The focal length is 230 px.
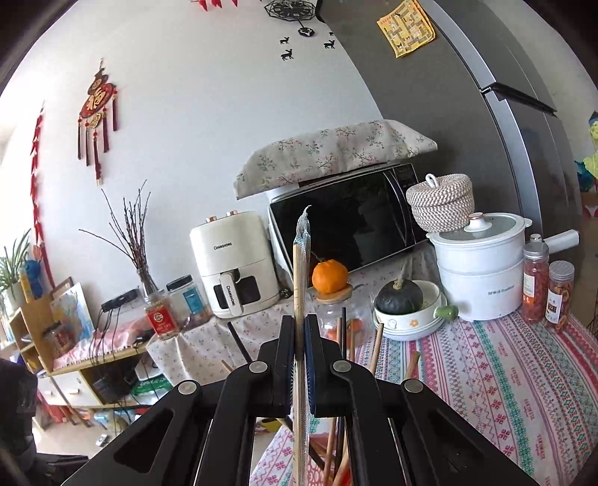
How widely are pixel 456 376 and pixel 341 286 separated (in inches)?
11.67

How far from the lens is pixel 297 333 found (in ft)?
0.364

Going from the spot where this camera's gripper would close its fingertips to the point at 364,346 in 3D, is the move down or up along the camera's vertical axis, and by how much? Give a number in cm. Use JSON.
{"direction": "down", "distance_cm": 14.3}

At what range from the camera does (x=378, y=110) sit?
0.851m

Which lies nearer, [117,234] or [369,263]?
[369,263]

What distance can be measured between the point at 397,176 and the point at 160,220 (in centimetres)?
87.6

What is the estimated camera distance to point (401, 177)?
0.584 metres

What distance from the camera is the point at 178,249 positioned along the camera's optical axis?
82.8cm

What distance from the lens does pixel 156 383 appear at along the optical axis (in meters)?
0.624

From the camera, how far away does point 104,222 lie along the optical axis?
0.756 metres

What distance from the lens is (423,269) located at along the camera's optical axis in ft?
2.207

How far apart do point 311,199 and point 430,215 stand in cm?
29.0

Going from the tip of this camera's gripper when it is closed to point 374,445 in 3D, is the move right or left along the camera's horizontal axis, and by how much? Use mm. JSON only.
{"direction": "right", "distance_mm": 17}

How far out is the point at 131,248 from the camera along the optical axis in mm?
737

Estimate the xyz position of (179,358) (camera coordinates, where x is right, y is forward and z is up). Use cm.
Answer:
(-37.4, 60.0, -29.5)

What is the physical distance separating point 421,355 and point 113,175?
1272mm

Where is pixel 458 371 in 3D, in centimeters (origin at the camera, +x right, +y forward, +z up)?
(25.8, 28.1, -17.7)

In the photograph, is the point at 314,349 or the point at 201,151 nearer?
the point at 314,349

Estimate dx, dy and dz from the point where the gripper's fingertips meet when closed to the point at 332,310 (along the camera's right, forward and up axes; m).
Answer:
(0.066, 0.352, -0.065)

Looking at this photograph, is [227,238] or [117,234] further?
[117,234]

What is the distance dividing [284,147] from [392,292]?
1.389 ft

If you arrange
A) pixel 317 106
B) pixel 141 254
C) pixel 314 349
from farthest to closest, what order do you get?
pixel 317 106, pixel 141 254, pixel 314 349

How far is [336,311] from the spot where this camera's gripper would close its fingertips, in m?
0.363

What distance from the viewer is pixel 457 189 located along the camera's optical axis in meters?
0.363

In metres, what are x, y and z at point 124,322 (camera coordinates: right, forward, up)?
(-0.739, 0.736, -0.250)

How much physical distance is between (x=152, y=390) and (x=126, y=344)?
18.8cm

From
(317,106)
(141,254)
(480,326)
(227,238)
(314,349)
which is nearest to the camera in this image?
(314,349)
